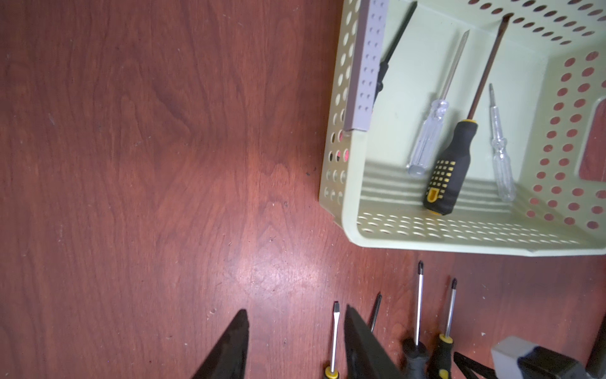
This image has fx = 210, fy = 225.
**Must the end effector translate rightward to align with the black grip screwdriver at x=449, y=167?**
yes

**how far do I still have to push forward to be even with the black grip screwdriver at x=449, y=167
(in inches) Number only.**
5.7

